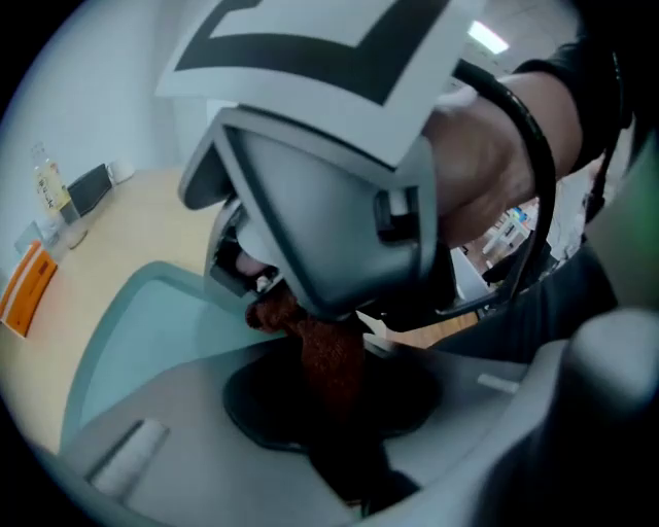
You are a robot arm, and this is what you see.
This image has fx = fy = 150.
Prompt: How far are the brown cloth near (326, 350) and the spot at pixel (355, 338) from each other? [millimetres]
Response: 14 mm

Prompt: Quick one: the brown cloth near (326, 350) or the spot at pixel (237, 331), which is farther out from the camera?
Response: The spot at pixel (237, 331)

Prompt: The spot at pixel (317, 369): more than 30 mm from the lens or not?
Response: Yes

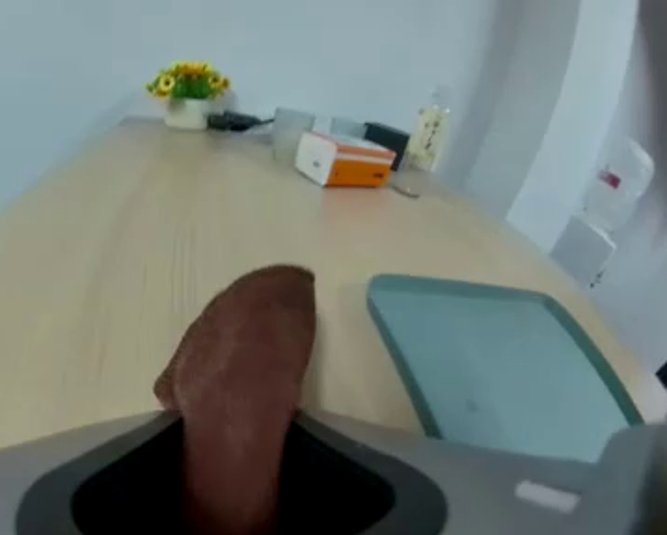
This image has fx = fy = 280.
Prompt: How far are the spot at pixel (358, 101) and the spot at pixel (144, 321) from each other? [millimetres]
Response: 967 mm

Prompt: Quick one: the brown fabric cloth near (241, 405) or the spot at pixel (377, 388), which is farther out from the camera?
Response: The spot at pixel (377, 388)

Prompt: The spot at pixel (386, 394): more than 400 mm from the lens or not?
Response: No

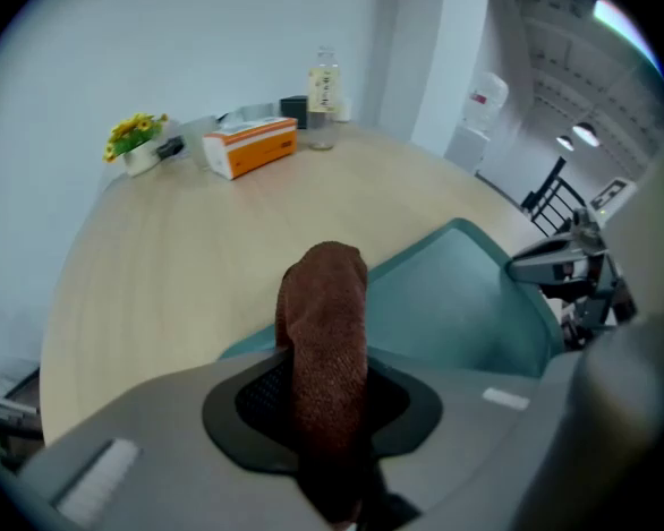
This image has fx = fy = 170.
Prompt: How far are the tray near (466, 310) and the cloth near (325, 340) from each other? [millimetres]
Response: 153 mm

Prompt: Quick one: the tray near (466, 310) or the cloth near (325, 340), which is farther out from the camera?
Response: The tray

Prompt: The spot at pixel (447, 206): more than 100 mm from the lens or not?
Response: Yes

